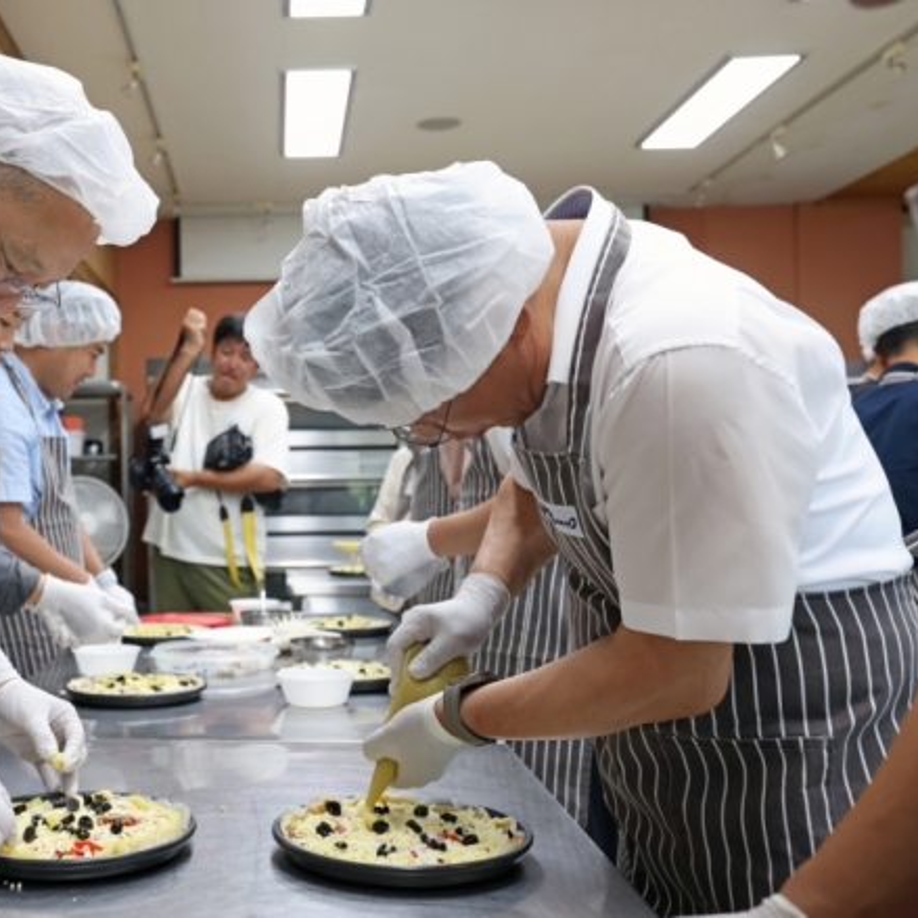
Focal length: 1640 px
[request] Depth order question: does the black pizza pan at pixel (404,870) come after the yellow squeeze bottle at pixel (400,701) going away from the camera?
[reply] No
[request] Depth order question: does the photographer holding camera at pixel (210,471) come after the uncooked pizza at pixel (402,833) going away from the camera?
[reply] Yes
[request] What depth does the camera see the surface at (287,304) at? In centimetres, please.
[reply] Roughly 175.8 centimetres.
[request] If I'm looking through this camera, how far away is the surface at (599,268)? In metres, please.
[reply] About 1.679 metres.
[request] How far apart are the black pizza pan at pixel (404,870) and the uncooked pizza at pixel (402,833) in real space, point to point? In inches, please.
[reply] Estimated: 5.9 inches.
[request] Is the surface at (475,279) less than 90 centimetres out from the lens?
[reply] No
